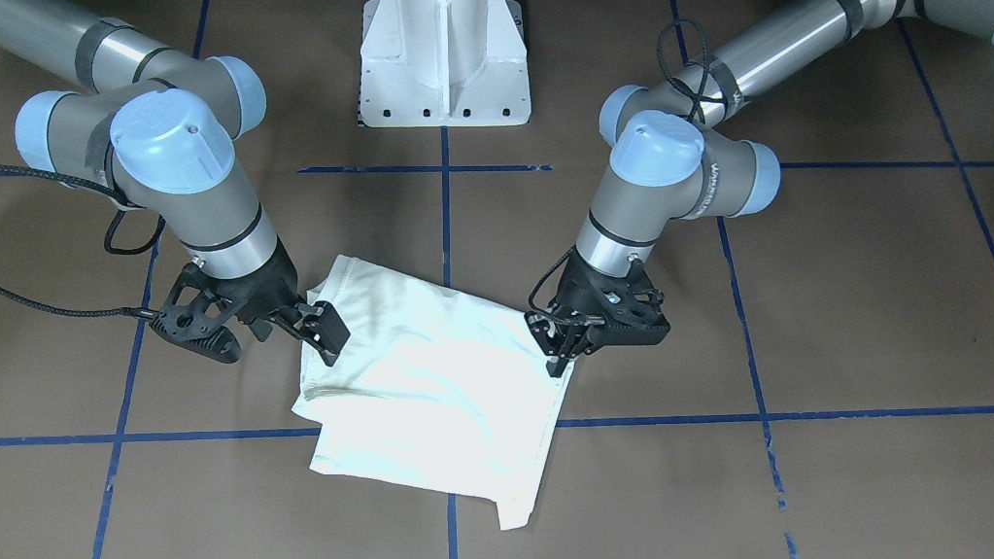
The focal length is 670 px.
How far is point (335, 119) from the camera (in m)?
1.023
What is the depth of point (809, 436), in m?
0.849
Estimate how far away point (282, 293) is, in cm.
63.9
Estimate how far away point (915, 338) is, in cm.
91.7
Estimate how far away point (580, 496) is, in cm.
80.6
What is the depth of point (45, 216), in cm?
92.7
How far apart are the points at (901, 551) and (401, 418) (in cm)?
61.3
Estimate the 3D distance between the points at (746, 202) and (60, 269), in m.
0.865
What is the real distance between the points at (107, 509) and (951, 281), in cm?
115.1
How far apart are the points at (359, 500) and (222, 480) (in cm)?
16.2
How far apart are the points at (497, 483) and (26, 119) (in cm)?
56.5
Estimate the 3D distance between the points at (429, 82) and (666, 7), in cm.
45.4
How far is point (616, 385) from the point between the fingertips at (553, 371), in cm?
9.5
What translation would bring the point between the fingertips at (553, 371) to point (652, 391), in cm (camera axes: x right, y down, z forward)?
13.1, 2.7, 3.4
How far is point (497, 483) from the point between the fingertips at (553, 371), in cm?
15.5
